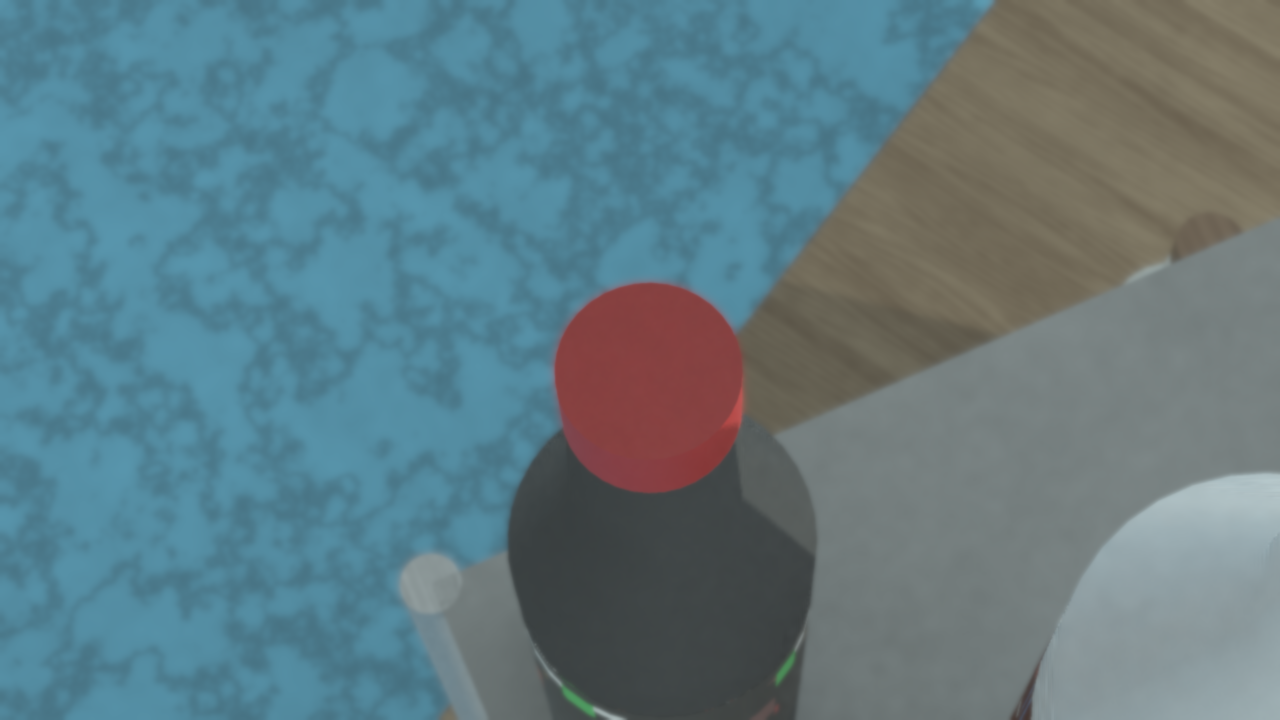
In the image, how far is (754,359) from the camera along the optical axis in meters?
1.298

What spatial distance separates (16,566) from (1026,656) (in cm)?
173.0

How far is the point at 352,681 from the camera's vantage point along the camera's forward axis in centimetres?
216.1

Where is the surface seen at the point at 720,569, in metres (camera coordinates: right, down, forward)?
(0.014, 0.037, 0.444)

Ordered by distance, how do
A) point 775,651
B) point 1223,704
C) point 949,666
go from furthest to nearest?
point 949,666
point 775,651
point 1223,704

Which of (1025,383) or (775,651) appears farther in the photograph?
(1025,383)

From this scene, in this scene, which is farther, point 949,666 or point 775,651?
point 949,666

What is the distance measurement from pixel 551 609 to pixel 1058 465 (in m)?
0.203

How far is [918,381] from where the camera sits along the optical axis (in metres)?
0.634

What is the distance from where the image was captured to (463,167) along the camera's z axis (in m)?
2.331

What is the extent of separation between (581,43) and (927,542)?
179.3cm

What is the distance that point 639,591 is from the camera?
44.4 centimetres

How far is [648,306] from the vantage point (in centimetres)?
39.5

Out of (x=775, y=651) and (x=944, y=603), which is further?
(x=944, y=603)

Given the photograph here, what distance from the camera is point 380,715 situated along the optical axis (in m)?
2.150

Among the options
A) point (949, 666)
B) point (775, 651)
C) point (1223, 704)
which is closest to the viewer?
point (1223, 704)

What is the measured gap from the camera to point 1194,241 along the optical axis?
41.89 inches

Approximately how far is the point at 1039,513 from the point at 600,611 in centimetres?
20.0

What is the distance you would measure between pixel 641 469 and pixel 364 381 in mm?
1885

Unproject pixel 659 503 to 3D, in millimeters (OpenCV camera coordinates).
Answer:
(3, 24, 409)

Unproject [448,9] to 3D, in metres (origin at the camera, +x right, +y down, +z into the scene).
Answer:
(-0.185, -0.338, 2.391)

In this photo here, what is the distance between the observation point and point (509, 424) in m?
2.240

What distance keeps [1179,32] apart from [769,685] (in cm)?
93.0
